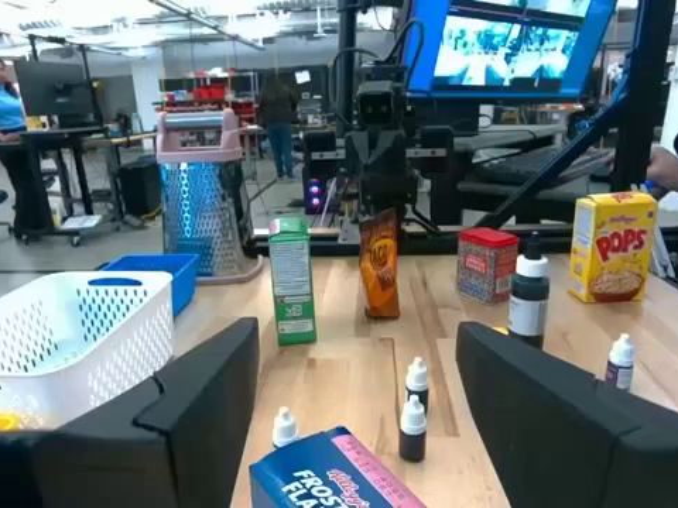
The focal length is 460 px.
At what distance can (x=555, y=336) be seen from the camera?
1.566 ft

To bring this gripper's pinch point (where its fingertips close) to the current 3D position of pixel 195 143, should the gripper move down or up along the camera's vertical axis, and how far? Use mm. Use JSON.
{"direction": "up", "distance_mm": 178}

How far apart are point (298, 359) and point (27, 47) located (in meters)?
4.502

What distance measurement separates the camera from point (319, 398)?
1.243ft

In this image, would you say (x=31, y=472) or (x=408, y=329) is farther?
(x=408, y=329)

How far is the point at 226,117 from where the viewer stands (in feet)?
2.096

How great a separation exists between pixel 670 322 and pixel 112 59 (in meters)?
4.145

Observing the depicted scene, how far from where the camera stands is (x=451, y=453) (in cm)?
32.1

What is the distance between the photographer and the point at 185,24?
3.609m

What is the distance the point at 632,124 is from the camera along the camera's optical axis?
677mm

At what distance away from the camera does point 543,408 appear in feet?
0.242

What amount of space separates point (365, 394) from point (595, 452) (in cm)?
33.7

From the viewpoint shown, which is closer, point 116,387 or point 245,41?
point 116,387

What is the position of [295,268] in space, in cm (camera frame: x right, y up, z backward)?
(-4.3, -1.5, -45.4)

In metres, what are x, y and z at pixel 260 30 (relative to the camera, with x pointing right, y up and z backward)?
(-0.629, 1.790, -3.633)

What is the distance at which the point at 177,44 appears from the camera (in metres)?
3.641

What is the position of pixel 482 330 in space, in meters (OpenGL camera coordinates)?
(0.030, -0.016, -0.098)

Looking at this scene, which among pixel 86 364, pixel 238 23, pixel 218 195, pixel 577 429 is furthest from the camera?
pixel 238 23

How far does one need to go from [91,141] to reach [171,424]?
12.913 feet

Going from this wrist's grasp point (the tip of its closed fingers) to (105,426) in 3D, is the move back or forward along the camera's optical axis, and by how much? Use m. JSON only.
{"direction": "back", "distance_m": 0.052}

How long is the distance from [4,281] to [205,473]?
2890mm

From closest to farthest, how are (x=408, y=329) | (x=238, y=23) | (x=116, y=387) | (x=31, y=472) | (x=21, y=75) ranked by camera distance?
(x=31, y=472) → (x=116, y=387) → (x=408, y=329) → (x=21, y=75) → (x=238, y=23)

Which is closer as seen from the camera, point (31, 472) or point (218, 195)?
point (31, 472)

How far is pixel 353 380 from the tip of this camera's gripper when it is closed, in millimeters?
306

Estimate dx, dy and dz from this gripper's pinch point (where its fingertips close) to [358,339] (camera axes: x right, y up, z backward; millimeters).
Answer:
(14, -66, -355)

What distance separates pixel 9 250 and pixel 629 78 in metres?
3.236

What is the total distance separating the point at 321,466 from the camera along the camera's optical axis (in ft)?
0.529
